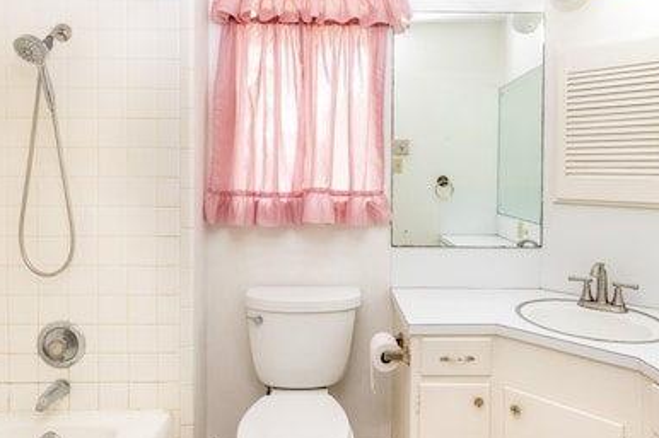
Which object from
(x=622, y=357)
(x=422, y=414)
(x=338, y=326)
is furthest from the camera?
(x=338, y=326)

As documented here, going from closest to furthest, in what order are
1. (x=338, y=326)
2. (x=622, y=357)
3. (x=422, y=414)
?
(x=622, y=357)
(x=422, y=414)
(x=338, y=326)

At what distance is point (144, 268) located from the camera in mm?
1626

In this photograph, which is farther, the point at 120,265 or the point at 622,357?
the point at 120,265

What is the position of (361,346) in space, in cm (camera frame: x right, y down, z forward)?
(14, 55, 189)

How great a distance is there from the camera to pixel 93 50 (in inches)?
60.6

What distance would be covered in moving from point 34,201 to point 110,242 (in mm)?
308

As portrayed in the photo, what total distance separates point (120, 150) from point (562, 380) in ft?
5.53

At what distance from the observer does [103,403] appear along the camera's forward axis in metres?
1.67

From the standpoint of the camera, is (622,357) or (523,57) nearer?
(622,357)

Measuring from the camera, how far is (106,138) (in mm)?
1573

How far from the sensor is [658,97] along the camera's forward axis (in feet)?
4.81

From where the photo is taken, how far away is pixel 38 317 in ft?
5.37

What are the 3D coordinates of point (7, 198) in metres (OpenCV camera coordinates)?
(-1.18, -0.08, 1.59)

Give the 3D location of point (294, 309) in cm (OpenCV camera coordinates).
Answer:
(-13, 34, 167)

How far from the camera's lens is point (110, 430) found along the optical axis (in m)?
1.58

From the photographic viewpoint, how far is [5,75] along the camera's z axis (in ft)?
5.04

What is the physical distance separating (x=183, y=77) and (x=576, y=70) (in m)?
1.54

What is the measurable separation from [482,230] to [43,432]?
5.99ft

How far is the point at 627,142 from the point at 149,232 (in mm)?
1833

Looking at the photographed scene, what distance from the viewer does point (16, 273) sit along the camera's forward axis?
162 cm

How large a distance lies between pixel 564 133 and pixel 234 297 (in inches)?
60.8

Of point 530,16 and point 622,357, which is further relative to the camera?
point 530,16
